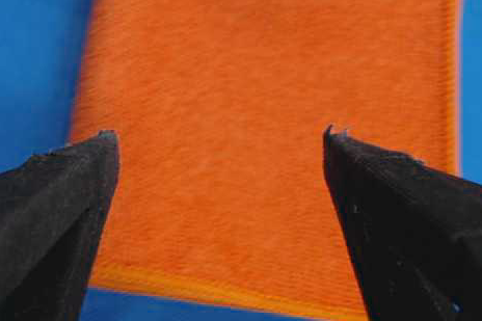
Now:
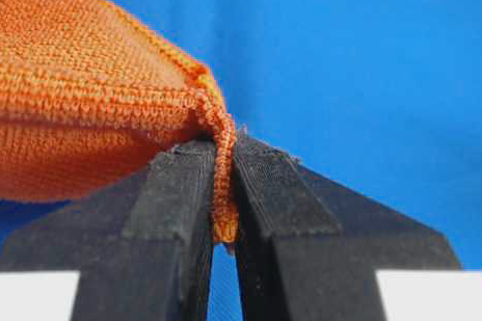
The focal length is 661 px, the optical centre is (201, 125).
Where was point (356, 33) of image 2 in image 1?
out of view
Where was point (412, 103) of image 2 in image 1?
out of view
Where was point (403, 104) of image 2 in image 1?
out of view
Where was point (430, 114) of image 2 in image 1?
out of view
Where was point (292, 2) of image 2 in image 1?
out of view
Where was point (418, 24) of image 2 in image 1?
out of view
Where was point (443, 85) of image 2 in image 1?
out of view
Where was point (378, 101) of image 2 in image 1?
out of view
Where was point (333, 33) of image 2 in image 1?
out of view
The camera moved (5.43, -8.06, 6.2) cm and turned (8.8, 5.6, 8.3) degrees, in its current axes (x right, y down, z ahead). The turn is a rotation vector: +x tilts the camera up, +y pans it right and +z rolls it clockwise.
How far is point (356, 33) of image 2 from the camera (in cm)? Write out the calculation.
Match in image 1: out of view, so can't triangulate
Depth ≈ 30.0 cm
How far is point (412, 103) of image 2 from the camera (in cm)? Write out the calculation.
Match in image 1: out of view, so can't triangulate
Depth ≈ 28.7 cm
